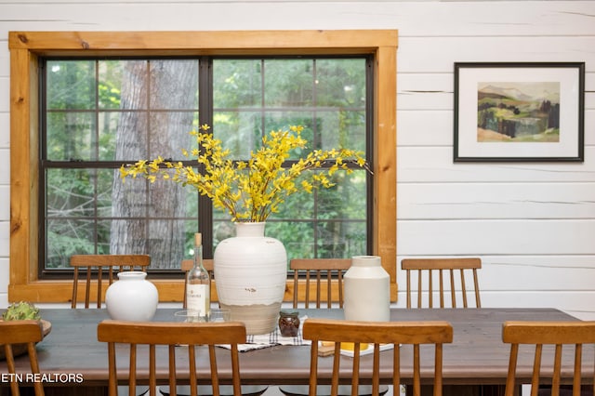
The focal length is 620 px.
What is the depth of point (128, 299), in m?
2.002
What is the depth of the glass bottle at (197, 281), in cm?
194.3
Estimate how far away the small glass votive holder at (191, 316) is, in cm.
191.8
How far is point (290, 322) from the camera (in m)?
1.924
